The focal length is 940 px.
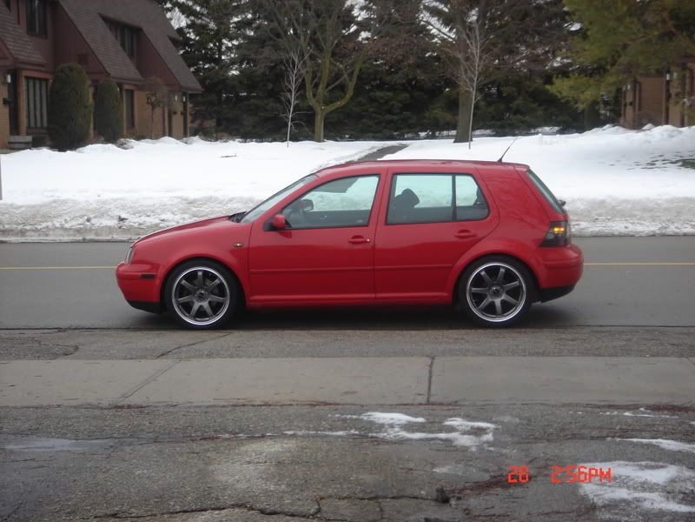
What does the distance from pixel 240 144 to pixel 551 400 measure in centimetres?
4141

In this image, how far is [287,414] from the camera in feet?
19.5

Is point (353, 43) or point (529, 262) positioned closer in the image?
point (529, 262)

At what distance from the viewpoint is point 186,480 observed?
476 cm

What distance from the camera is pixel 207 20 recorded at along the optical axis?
194ft

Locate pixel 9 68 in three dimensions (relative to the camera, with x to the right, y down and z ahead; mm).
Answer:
(-11601, -6614, 32469)

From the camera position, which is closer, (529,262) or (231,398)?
(231,398)

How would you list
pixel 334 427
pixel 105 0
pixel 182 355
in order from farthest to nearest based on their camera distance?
pixel 105 0 → pixel 182 355 → pixel 334 427

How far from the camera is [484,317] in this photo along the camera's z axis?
8570 millimetres

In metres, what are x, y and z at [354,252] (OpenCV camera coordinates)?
(0.06, -0.08, 8.62)

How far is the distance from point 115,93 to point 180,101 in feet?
35.2

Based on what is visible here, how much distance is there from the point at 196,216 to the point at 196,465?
39.3ft

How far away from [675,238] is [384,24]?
3574cm

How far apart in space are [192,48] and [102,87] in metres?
21.2

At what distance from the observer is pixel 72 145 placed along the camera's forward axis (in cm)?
3600

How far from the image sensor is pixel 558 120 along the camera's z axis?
5500cm

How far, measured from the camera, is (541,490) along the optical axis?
452 centimetres

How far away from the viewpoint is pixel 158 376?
6.98 meters

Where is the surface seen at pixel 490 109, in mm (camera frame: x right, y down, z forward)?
(8325, -8831, 55031)

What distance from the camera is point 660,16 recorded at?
77.8 ft

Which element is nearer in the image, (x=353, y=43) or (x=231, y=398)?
(x=231, y=398)

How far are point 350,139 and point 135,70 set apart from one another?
723 inches

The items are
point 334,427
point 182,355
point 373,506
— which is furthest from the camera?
point 182,355
